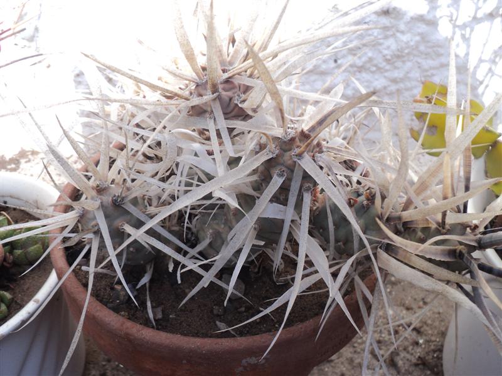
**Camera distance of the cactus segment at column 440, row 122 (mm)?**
426 mm.

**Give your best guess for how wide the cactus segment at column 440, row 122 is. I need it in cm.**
5.0 cm.

